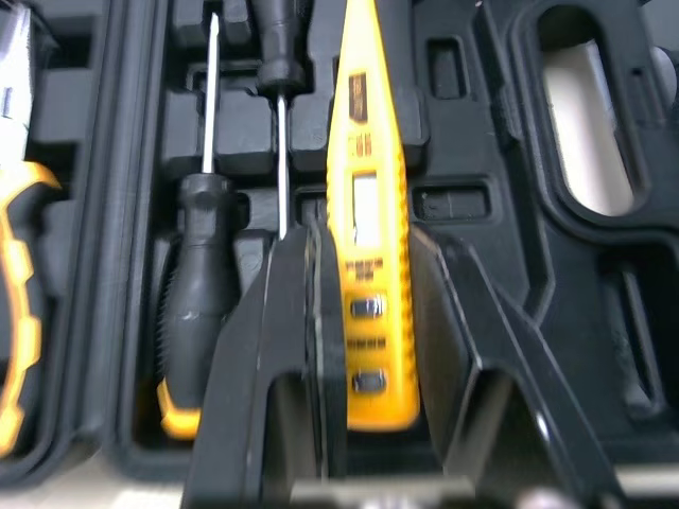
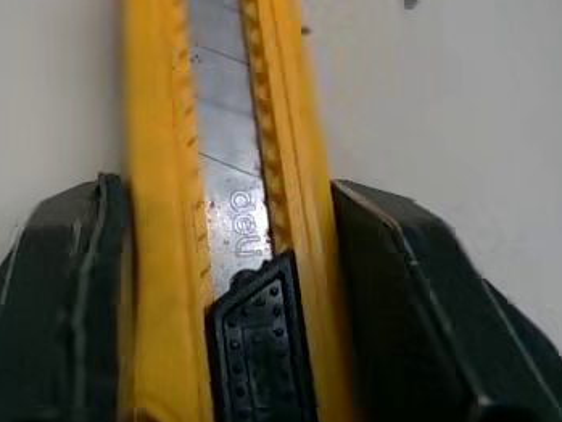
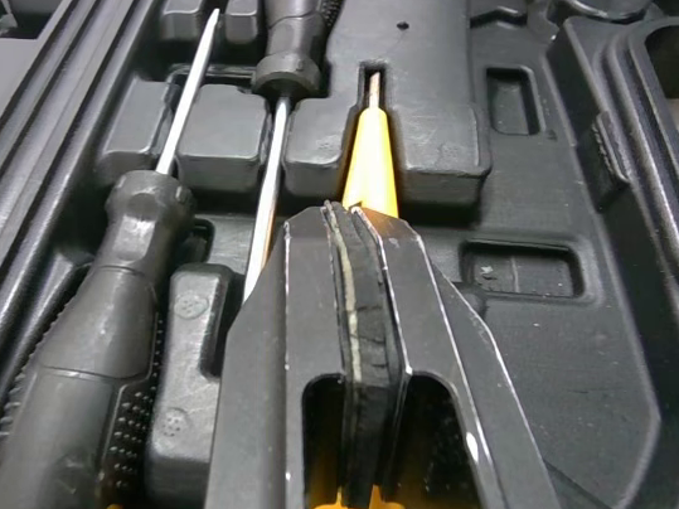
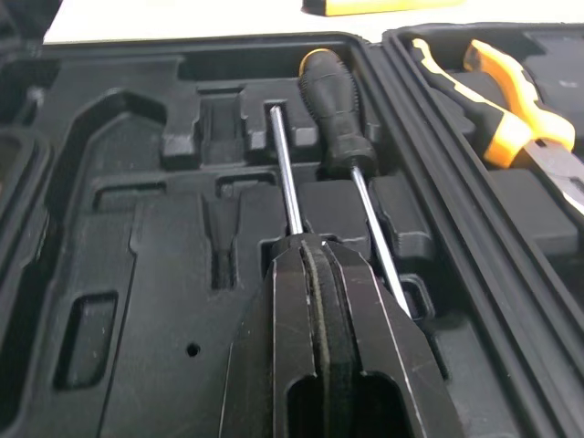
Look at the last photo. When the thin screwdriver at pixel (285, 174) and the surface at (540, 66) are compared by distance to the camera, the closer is the thin screwdriver at pixel (285, 174).
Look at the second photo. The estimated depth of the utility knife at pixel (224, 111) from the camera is 4 inches.
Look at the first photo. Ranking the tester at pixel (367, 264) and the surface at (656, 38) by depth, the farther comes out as the surface at (656, 38).
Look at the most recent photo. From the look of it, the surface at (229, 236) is 5 inches from the camera.
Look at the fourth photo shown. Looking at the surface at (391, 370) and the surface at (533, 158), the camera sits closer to the surface at (391, 370).
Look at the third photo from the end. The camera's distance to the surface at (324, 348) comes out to 3 inches.
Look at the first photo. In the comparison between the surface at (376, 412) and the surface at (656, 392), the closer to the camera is the surface at (376, 412).
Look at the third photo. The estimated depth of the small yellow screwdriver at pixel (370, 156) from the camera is 5 inches.
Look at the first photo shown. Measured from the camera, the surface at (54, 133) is 6 inches away.
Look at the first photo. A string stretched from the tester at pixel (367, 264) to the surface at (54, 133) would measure 5 inches.
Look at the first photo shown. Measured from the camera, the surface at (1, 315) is 5 inches away.
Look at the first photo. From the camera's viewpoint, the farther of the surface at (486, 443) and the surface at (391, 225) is the surface at (391, 225).
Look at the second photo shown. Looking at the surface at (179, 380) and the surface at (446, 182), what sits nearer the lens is the surface at (179, 380).
